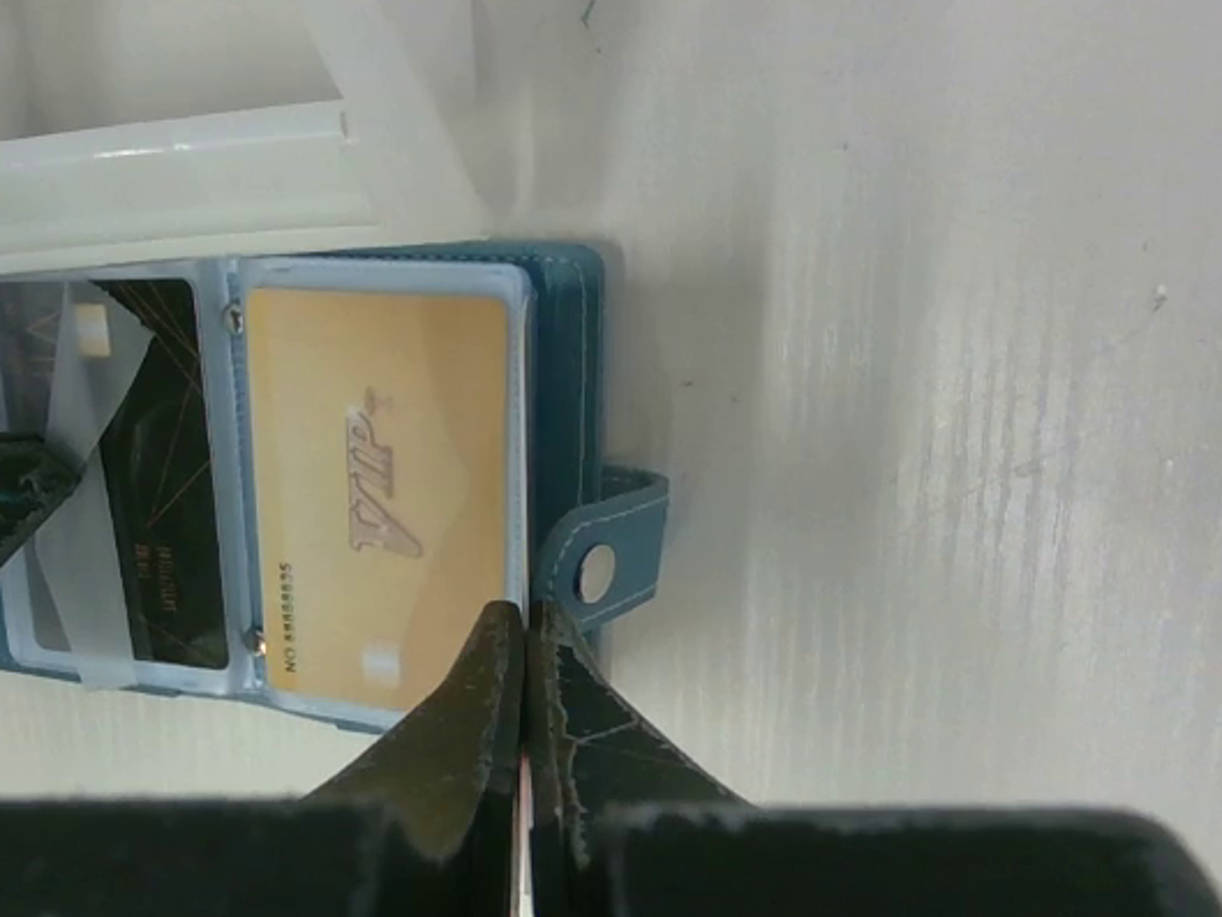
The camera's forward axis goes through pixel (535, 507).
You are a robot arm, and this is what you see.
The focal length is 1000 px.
With axes x right, y down, z forward, give the vector in centimeters that goes from the camera to the gold card. (-3.1, -2.8, 19.2)
